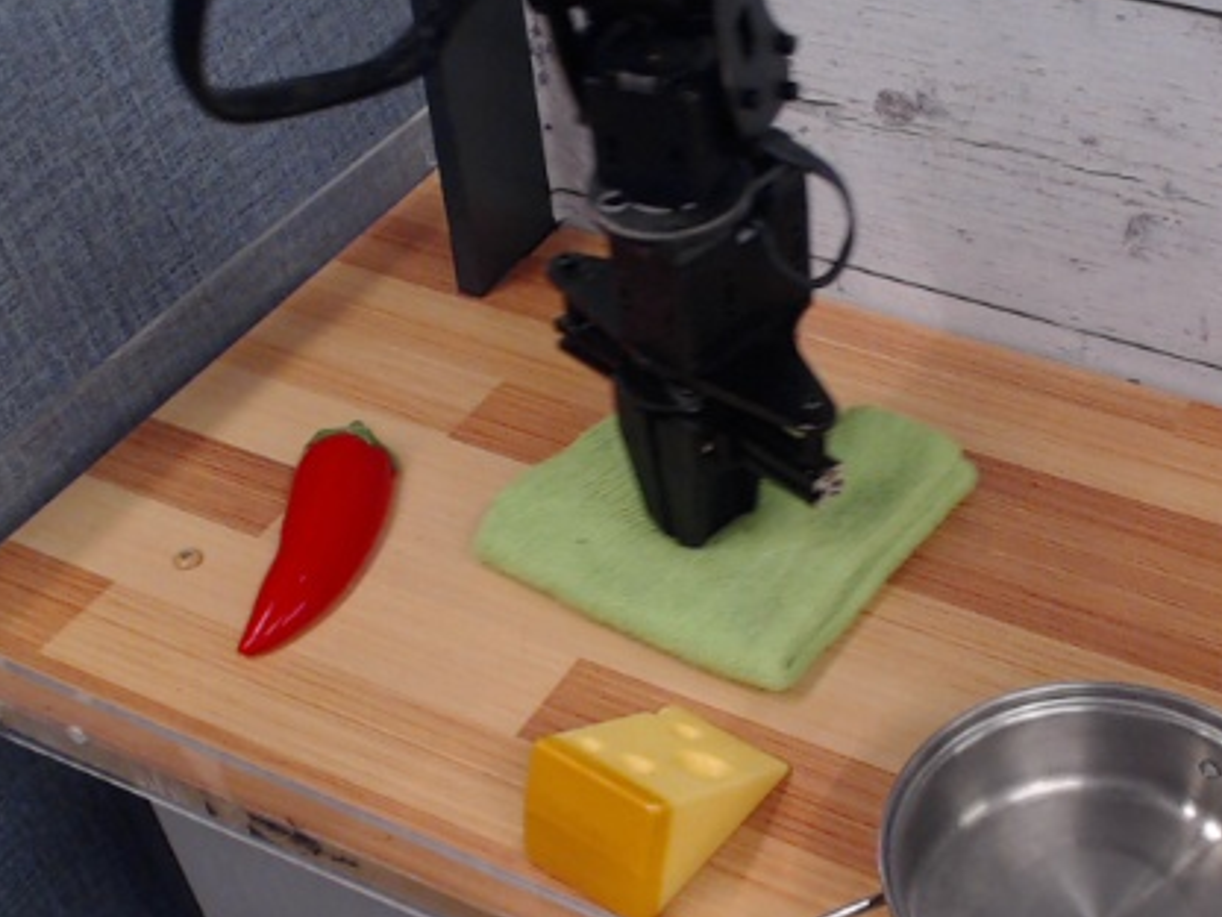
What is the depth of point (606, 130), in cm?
41.9
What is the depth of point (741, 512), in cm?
51.0
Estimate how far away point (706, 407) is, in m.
0.468
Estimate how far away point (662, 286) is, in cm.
44.3
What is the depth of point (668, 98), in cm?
40.7
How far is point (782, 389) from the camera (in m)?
0.450
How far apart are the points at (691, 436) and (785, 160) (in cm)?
7.4
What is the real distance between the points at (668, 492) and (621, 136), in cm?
11.7
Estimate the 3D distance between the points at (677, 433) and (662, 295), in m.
0.041
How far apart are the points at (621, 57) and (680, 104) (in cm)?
1.9
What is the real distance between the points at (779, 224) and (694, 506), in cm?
8.0
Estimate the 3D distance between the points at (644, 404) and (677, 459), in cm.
1.8
